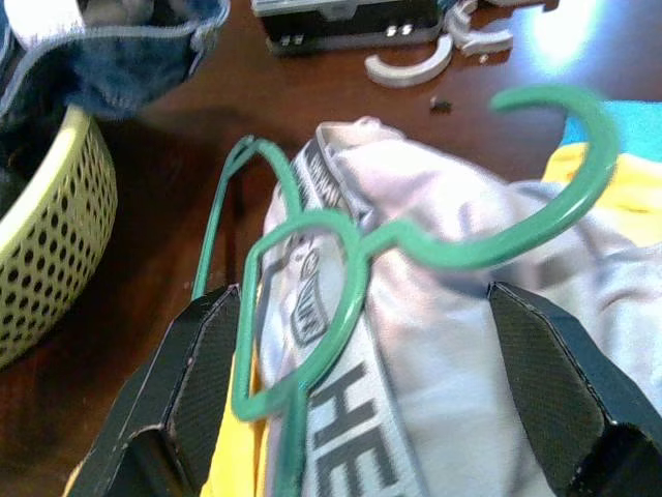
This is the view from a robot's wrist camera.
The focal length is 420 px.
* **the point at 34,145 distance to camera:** 230 mm
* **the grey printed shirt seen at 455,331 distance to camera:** 108 mm
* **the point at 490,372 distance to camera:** 101 mm
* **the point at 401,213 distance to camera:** 141 mm
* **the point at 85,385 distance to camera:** 249 mm
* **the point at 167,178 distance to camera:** 316 mm
